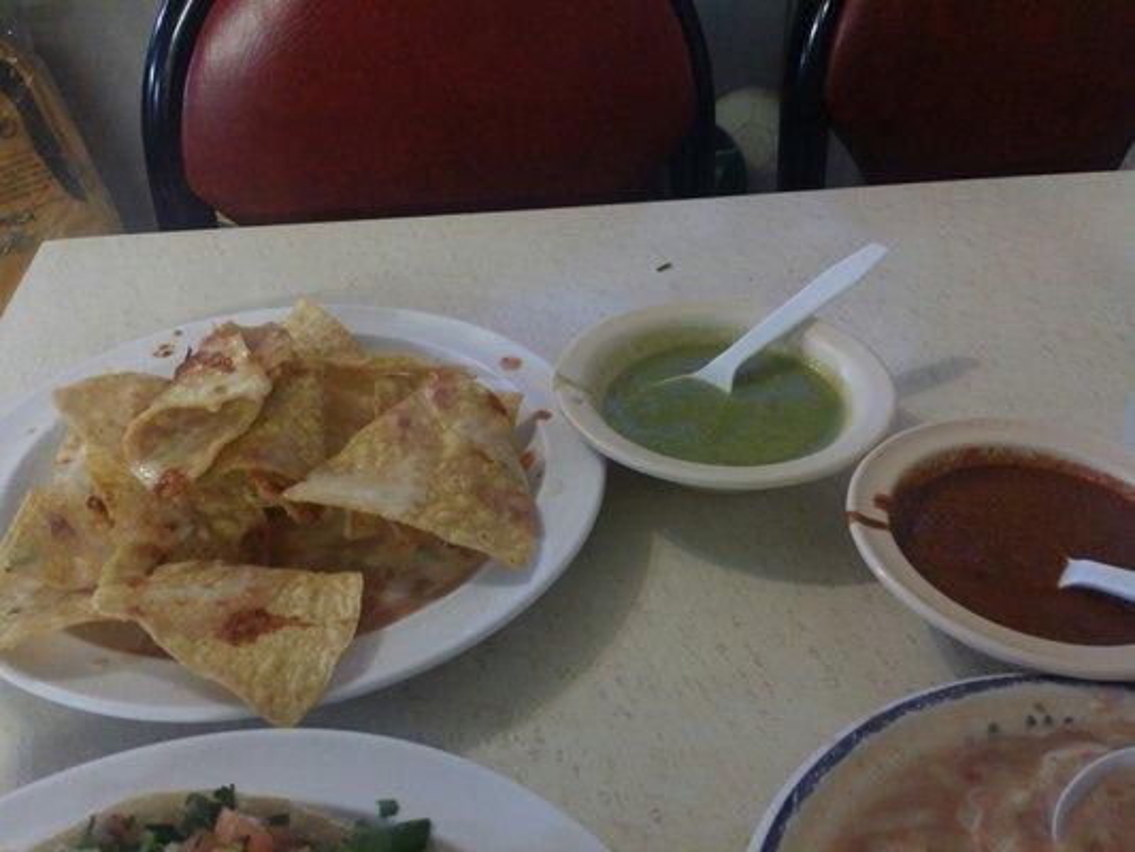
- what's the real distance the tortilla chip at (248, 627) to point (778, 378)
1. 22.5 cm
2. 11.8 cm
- 1.
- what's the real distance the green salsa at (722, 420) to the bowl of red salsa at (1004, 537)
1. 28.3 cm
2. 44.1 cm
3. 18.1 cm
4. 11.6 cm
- 4.
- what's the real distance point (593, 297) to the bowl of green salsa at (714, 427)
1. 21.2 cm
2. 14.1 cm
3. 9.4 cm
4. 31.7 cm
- 2.
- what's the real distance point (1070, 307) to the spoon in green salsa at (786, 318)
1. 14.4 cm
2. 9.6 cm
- 1.
